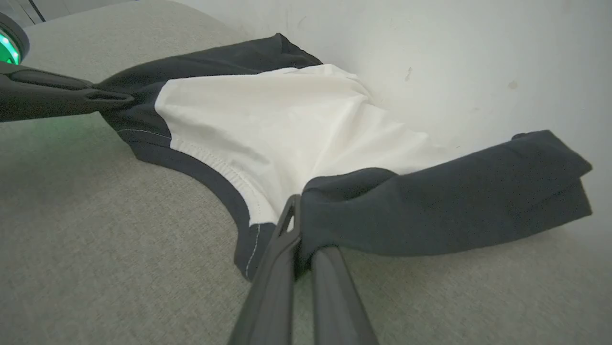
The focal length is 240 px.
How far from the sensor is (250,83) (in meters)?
0.22

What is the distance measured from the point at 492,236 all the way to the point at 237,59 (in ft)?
0.97

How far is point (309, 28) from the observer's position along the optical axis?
0.40 m

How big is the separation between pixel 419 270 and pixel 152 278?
0.17 meters

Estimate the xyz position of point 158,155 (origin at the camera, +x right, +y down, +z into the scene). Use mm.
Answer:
(-116, -11, 184)

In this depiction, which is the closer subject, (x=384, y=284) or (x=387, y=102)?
(x=384, y=284)

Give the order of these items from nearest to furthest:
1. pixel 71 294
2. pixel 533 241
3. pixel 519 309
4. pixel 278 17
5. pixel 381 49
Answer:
pixel 71 294, pixel 519 309, pixel 533 241, pixel 381 49, pixel 278 17

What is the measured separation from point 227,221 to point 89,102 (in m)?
0.13

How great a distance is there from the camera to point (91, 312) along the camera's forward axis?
120mm

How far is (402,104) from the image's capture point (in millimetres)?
368

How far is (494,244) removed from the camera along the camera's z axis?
0.18m

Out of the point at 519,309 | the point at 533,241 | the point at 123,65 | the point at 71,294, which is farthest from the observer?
the point at 123,65

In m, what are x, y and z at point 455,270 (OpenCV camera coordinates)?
(0.110, 0.073, 0.169)

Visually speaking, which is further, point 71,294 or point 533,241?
point 533,241

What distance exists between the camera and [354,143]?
0.701 feet

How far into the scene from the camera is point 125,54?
289 millimetres

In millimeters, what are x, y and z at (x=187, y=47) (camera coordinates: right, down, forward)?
(-166, -174, 328)

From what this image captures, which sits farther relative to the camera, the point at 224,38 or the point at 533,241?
the point at 224,38

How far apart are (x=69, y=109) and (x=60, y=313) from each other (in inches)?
5.08

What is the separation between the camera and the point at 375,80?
14.84 inches

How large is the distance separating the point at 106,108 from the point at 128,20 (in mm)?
301

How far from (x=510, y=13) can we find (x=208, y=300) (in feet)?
1.21

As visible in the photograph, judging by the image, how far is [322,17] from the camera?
1.226ft
